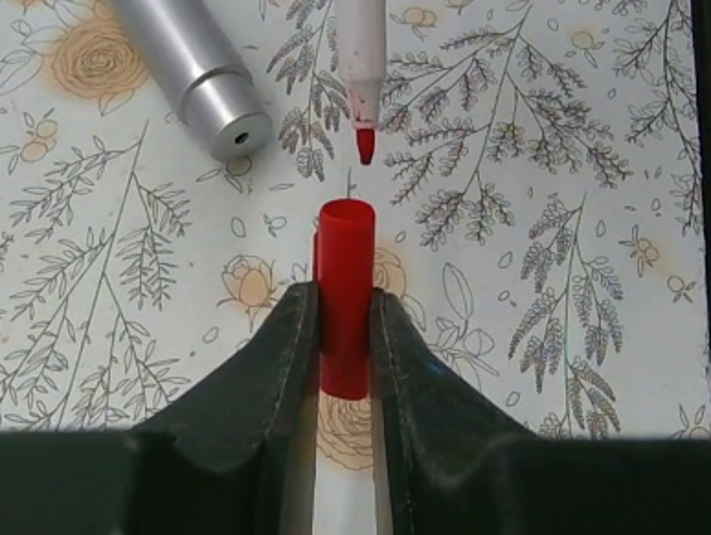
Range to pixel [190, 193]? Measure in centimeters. approximately 25.8 centimeters
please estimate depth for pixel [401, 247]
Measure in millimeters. approximately 250 millimeters
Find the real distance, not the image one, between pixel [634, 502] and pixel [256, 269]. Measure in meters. approximately 0.218 meters
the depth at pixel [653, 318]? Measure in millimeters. approximately 240 millimeters
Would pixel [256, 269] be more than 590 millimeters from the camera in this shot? nope
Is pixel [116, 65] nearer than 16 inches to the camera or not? yep
